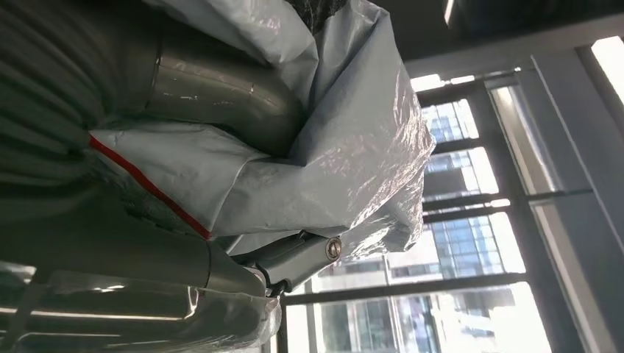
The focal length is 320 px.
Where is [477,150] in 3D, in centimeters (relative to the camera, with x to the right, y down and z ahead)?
(151.7, -27.6, 287.6)

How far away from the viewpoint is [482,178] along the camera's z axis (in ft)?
9.198

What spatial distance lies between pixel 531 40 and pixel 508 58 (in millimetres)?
30

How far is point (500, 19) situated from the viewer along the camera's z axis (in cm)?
32.9

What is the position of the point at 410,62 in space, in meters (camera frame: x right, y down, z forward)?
(0.108, -0.129, 0.342)

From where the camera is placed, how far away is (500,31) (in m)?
0.328

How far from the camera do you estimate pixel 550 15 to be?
319mm

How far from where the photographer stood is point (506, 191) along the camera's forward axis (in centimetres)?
262.4

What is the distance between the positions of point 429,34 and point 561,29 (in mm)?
128

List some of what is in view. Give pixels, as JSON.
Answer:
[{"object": "crinkled grey wrapping", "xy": [354, 147]}]

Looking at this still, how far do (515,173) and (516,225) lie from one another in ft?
1.442

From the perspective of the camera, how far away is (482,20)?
33.2 cm

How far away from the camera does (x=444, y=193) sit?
2.934m

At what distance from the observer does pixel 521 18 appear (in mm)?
325
